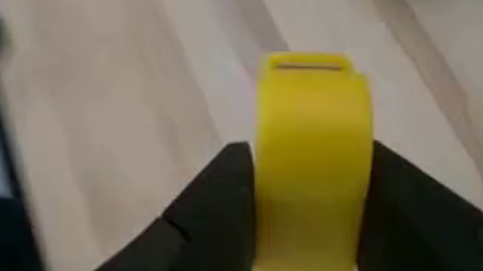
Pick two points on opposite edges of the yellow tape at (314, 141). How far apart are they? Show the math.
True size ~ 1.7 cm
Edge pixels: (255, 168), (369, 168)
Size in pixels = 369 - 255 = 114 px
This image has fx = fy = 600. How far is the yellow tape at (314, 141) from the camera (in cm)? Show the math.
Depth = focal length * true size / size in pixels = 600 * 1.7 / 114 = 8.9 cm
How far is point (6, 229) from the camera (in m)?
0.34
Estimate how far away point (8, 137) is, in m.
0.35
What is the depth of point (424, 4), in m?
0.20
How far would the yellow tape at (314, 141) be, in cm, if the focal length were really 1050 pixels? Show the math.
Depth = focal length * true size / size in pixels = 1050 * 1.7 / 114 = 15.7 cm
